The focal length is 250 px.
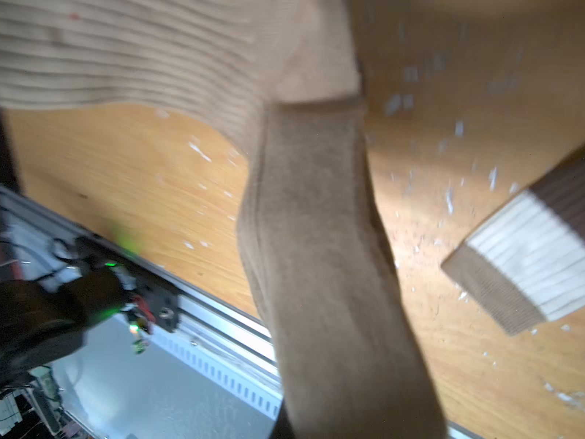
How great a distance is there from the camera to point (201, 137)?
0.769 ft

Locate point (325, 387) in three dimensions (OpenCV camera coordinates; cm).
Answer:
(0.8, 3.9, 6.1)

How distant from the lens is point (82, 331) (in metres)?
0.299

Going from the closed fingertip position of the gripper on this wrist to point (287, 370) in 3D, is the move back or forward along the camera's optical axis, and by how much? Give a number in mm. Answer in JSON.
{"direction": "back", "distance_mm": 30}

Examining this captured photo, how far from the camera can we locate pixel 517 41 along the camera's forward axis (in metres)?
0.126

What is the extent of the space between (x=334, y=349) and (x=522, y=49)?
0.177m

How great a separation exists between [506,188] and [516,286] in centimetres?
6.3

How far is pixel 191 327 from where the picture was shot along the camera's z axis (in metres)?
0.331

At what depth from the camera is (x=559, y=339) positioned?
159 millimetres

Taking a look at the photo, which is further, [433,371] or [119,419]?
[119,419]

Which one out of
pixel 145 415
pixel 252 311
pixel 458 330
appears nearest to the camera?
pixel 458 330

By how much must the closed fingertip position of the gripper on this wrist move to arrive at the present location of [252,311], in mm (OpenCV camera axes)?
(-50, 45, 183)

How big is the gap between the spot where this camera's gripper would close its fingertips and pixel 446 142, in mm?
147

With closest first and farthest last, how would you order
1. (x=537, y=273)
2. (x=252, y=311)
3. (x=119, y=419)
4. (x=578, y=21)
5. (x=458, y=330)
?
(x=578, y=21)
(x=537, y=273)
(x=458, y=330)
(x=252, y=311)
(x=119, y=419)

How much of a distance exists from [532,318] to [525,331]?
0.046 ft

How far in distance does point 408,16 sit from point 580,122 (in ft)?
0.363

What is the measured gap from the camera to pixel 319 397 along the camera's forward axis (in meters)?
0.060

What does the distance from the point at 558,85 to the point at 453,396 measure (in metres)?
0.225

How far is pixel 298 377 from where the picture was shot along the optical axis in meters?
0.063

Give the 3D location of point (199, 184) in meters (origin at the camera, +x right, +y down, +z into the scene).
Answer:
(-0.093, -0.033, 0.254)

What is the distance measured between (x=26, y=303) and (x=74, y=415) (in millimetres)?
598

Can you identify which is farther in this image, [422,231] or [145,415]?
[145,415]

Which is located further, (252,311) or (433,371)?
(252,311)

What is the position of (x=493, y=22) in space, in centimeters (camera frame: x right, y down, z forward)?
(11.1, -10.2, 12.8)

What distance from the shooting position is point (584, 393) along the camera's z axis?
16.1 cm

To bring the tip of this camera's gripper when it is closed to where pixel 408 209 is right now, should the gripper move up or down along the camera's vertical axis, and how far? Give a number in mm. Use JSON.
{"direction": "up", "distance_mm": 57}

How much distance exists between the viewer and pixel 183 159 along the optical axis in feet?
0.829
